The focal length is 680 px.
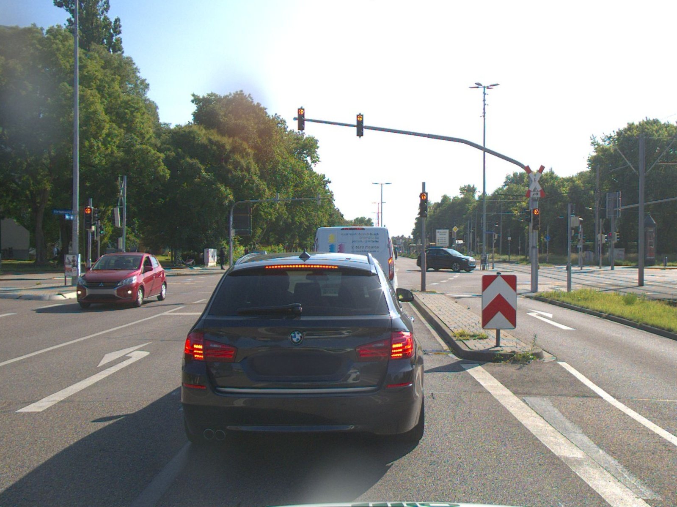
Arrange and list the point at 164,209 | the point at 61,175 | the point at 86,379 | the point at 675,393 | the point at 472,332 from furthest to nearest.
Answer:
the point at 164,209, the point at 61,175, the point at 472,332, the point at 86,379, the point at 675,393

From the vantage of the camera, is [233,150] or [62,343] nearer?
[62,343]

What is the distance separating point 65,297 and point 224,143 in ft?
121

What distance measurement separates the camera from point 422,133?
2682 centimetres

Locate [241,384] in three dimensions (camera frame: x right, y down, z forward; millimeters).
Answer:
(-636, 825, 4543)

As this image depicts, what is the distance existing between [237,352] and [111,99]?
171 feet

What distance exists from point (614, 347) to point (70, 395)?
794cm

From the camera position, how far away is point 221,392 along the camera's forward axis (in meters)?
4.59

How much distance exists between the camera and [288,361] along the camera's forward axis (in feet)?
15.0

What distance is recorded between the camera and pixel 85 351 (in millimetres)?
10688

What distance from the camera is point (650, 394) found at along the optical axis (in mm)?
7393

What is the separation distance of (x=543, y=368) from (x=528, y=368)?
0.24m

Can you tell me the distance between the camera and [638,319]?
14570 millimetres

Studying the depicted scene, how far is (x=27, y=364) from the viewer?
9.61 m

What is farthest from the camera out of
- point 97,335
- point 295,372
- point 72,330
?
point 72,330

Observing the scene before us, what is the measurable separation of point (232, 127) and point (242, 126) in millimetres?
1474

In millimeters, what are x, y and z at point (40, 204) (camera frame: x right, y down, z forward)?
(-23261, -3640, 54473)

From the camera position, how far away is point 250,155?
60.8m

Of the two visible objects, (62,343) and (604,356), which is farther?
(62,343)

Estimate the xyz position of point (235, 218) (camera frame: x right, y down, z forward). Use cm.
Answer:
(-961, -315, 6468)

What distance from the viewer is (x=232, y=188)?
6080cm

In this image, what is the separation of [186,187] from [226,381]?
64.0 metres

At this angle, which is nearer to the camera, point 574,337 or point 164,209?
point 574,337
